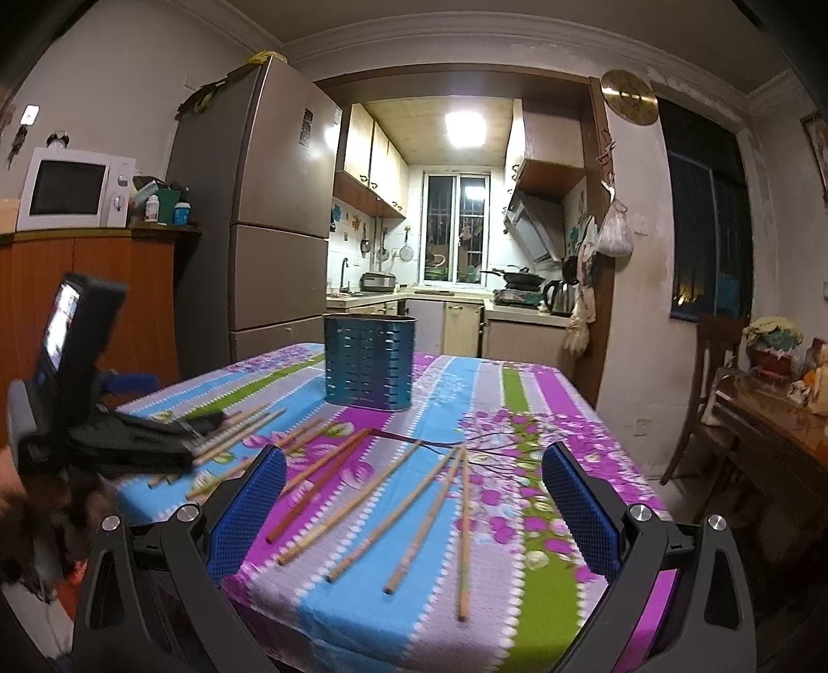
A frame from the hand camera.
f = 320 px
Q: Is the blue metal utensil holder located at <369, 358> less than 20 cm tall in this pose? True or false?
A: True.
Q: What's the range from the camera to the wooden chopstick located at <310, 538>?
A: 20.8 cm.
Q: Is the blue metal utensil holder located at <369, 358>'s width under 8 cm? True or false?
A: False.
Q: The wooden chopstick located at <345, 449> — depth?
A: 35.9 cm.
